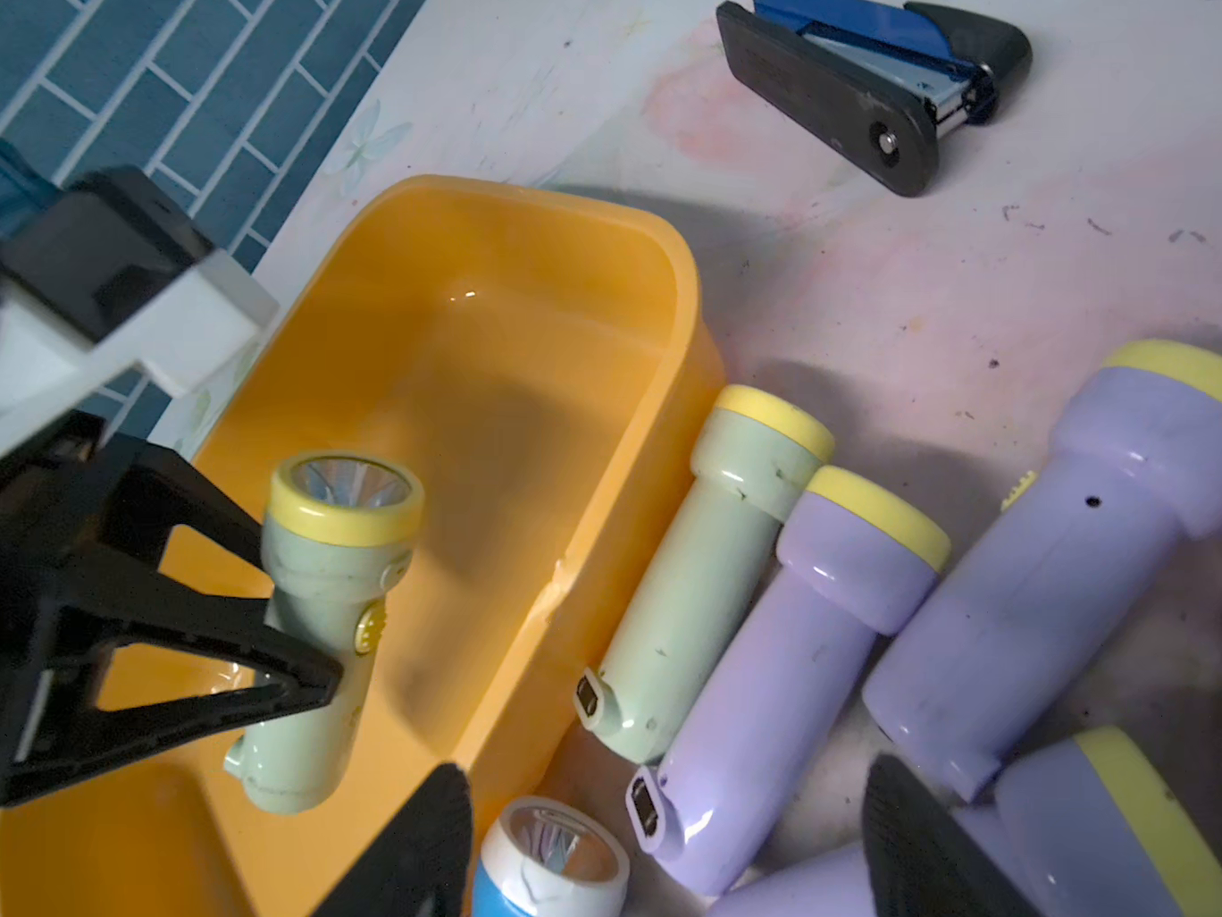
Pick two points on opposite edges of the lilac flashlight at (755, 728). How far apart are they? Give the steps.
True size ~ 11.9 cm
Edges: (670, 873), (894, 495)
Apparent size = sqrt((894 - 670)**2 + (873 - 495)**2) = 439 px
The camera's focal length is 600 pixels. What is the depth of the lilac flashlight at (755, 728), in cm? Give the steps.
Depth = focal length * true size / apparent size = 600 * 11.9 / 439 = 16.3 cm
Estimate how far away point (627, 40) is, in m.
0.422
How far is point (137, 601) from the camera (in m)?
0.152
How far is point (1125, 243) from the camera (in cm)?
21.4
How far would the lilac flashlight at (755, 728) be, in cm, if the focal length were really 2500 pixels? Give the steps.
Depth = focal length * true size / apparent size = 2500 * 11.9 / 439 = 67.8 cm
